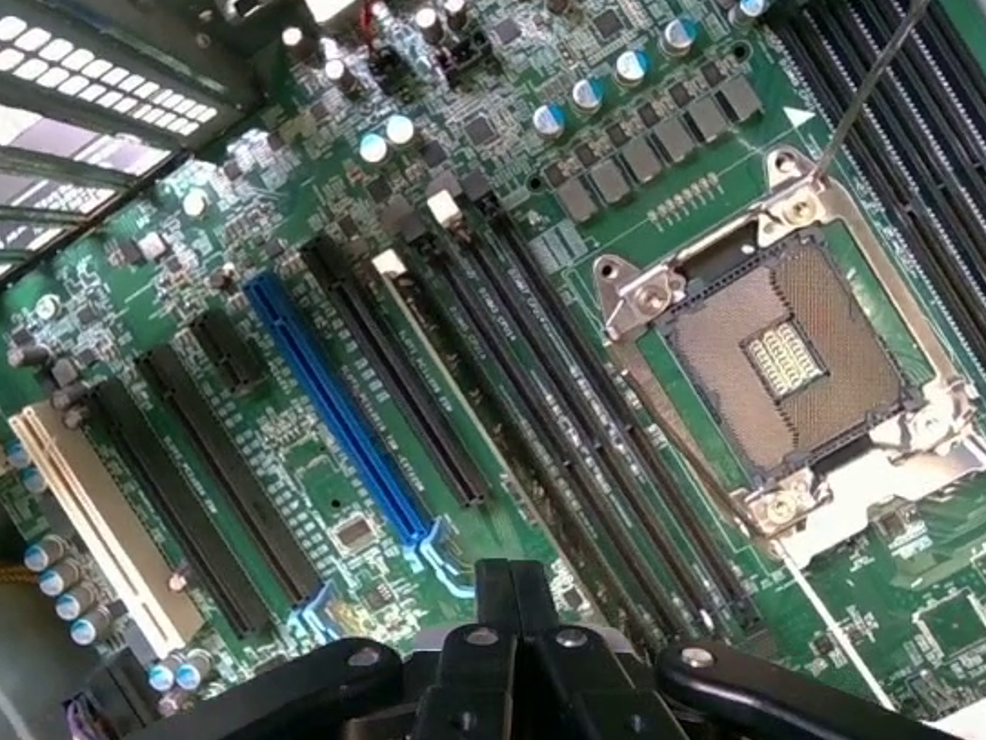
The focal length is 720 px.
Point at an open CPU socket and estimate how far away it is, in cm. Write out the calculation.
Position in the image: (792, 353)
Opposite edges: (671, 439), (910, 291)
Size in pixels = sqrt((910 - 671)^2 + (439 - 291)^2) = 281 px
Actual size ≈ 7.8 cm
Depth = focal length * actual size / size in pixels = 720 * 7.8 / 281 = 20.0 cm
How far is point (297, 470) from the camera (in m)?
0.220
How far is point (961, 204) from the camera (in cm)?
19.0
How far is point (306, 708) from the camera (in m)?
0.082
